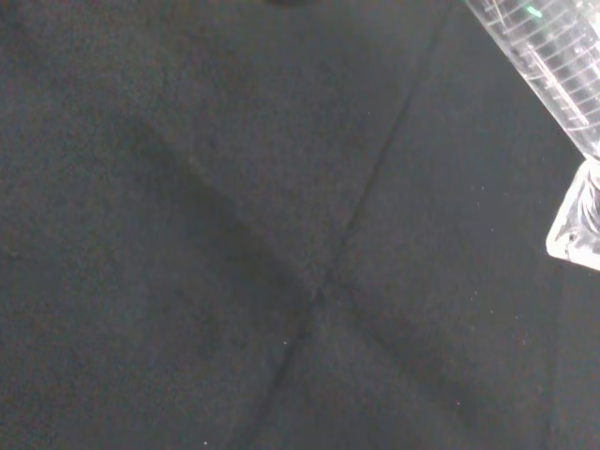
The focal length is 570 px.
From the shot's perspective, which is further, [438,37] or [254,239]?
[438,37]

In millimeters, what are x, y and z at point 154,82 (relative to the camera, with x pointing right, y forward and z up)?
(-68, 262, 65)

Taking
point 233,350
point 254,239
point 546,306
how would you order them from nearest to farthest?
point 233,350 → point 254,239 → point 546,306

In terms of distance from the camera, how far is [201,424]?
231 mm

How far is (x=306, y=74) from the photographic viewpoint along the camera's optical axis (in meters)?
0.338

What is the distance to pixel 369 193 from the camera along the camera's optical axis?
0.346m

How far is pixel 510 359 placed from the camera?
39.9 cm

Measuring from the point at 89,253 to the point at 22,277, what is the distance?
0.025 metres

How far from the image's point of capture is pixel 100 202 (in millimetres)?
229

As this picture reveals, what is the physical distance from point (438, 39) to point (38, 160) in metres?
0.343

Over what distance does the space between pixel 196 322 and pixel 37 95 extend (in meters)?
0.110

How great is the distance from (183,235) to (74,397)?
0.079 metres

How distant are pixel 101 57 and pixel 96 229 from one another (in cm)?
7.8

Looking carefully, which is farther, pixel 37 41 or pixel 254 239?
pixel 254 239

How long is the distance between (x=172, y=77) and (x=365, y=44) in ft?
0.543

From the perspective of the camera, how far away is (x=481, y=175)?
1.466 feet

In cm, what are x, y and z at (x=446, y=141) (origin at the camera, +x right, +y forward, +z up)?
(10.7, 42.6, 6.3)

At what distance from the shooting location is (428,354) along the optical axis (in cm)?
34.1

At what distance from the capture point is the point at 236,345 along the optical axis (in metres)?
0.252

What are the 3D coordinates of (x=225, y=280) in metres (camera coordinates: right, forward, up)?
(-0.035, 0.258, -0.025)

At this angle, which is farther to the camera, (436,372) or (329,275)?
(436,372)

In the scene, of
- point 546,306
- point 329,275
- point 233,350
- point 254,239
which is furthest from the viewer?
point 546,306

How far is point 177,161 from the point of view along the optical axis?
0.259 m
